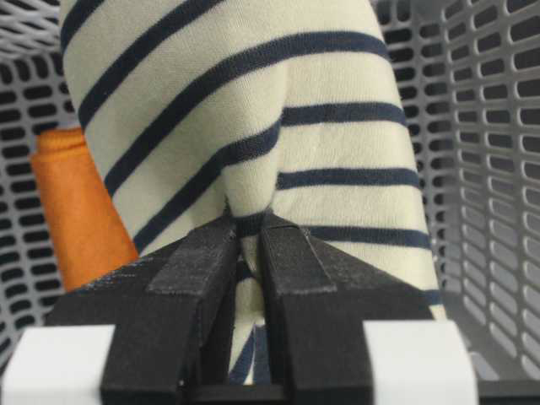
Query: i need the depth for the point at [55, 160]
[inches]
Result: 15 inches
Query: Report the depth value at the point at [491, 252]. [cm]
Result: 40 centimeters
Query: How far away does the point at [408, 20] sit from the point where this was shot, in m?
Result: 0.43 meters
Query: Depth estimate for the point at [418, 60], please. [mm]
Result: 434 millimeters
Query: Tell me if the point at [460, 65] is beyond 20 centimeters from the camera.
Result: yes
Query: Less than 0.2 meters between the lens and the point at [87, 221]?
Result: no
